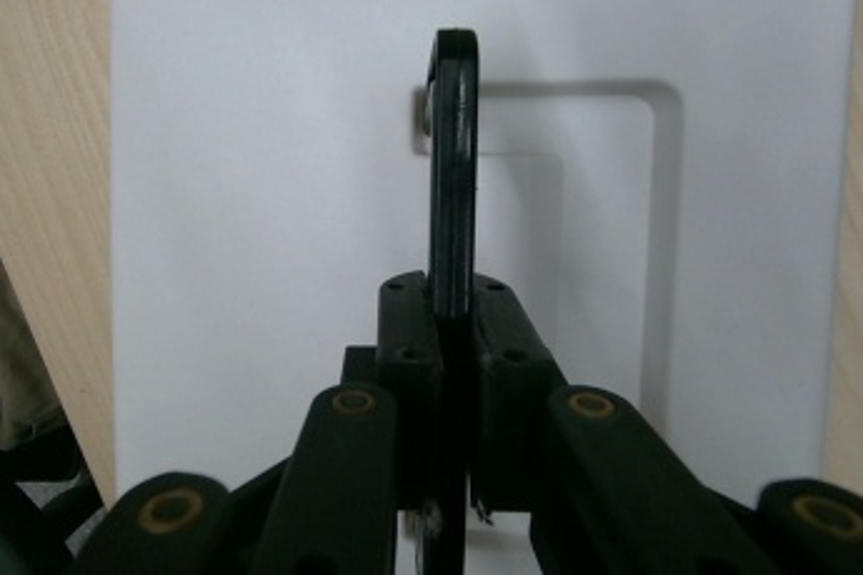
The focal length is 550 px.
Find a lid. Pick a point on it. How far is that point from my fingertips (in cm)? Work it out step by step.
Where the fingertips would meet: pixel (429, 306), depth ≈ 11.2 cm
Lid: pixel (261, 226), depth ≈ 18.3 cm
Ahead = object depth − fingertip depth = 18.3 − 11.2 = 7.1 cm
Right of the fingertips ≈ -5.1 cm
Down from the fingertips ≈ -2.3 cm
Distance = √(ahead² + right² + down²) = √(7.1² + (-5.1)² + (-2.3)²) = 9.0 cm
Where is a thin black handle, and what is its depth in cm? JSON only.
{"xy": [454, 163], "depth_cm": 8.7}
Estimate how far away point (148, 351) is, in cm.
19.1
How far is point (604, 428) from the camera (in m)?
0.067
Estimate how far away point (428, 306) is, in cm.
9.4
